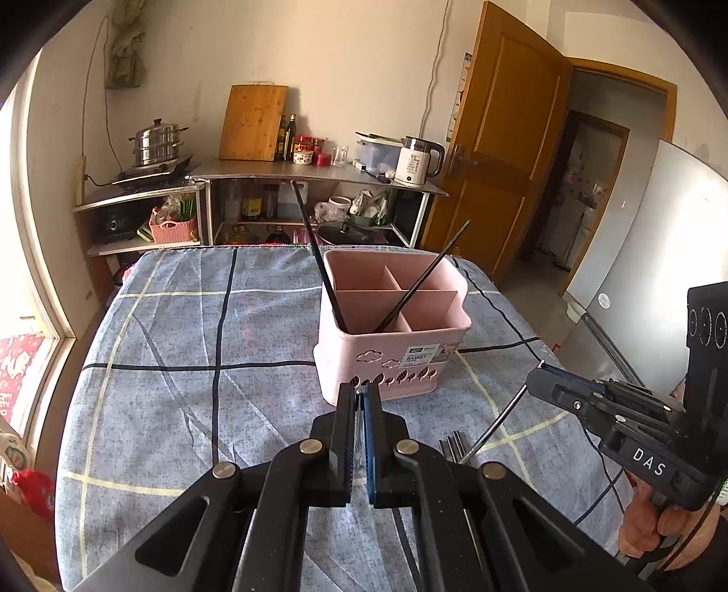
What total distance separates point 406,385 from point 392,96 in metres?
1.628

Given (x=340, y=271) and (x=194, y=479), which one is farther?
(x=340, y=271)

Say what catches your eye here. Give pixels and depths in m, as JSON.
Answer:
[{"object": "blue checked tablecloth", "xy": [182, 342], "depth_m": 0.316}]

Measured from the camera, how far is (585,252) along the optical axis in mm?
2069

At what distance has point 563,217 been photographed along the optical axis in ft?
9.048

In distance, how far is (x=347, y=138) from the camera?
1.349 metres

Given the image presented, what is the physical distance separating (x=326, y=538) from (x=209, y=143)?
1.693 meters

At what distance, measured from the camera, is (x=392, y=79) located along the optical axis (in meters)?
1.145

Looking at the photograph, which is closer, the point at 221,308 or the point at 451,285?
the point at 451,285

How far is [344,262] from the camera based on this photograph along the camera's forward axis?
290 millimetres

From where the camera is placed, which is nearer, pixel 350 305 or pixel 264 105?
pixel 350 305

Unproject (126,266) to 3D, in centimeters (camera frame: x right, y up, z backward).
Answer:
(-128.1, 28.6, -111.0)

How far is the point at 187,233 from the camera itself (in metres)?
1.024

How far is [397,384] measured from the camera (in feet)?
1.035

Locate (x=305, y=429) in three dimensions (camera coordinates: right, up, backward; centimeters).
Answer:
(-5.7, -11.3, -26.8)

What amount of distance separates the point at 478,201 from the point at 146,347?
1661 millimetres

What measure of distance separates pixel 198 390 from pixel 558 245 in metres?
4.103

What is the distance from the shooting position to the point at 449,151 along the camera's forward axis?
1.217m
